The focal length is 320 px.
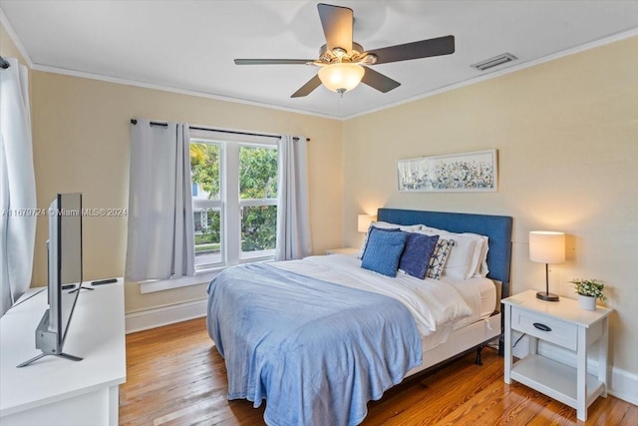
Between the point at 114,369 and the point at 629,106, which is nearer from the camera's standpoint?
the point at 114,369

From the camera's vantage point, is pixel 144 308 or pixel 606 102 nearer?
pixel 606 102

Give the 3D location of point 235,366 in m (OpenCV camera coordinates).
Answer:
(-0.52, 0.97, 2.03)

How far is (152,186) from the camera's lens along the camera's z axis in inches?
132

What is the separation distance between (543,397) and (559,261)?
3.19 feet

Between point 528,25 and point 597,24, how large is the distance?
446 millimetres

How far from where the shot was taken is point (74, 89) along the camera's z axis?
3.01 m

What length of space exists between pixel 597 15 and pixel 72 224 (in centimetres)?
332

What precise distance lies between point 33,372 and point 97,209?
2.39 metres

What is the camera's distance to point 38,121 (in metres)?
2.88

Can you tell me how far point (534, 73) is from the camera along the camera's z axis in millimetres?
2732

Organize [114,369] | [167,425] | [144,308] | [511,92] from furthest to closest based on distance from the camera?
1. [144,308]
2. [511,92]
3. [167,425]
4. [114,369]

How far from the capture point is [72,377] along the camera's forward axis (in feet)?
3.75

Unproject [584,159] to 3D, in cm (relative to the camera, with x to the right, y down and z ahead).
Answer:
(204, -41, 248)

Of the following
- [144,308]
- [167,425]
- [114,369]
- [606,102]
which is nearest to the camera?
[114,369]

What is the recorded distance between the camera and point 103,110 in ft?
10.3

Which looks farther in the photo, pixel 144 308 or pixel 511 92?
pixel 144 308

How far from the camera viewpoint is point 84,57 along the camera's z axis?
8.89ft

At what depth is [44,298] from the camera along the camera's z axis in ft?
6.79

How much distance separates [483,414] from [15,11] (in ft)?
13.0

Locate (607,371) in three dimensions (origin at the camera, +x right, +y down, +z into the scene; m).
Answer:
(2.10, 1.15, 2.35)

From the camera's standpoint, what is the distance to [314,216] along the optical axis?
181 inches

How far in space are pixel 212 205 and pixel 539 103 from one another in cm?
344
